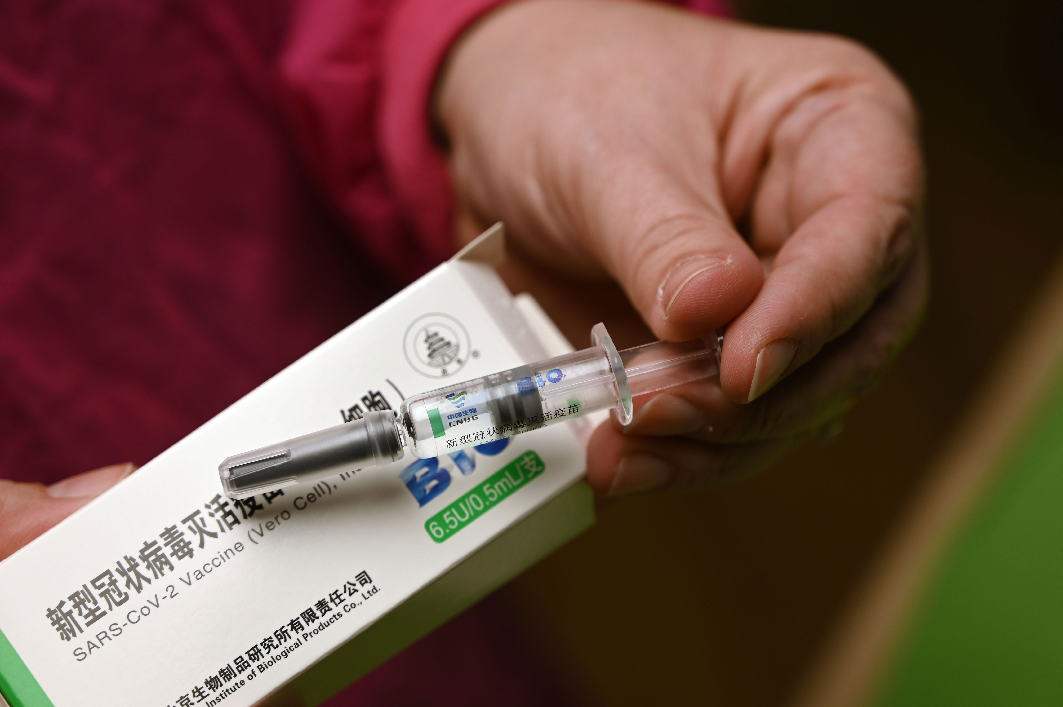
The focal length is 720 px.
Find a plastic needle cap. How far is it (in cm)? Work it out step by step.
Position in the image: (314, 455)
Endpoints: (222, 481), (397, 434)
Span in the image = √((397 − 222)² + (481 − 434)²) = 181 px
Actual span ≈ 2.7 cm
Depth = focal length × actual span ÷ span in the image = 720 × 2.7 ÷ 181 = 10.7 cm
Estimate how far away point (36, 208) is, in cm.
16.0
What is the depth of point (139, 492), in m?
0.110
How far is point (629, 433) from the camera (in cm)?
11.9
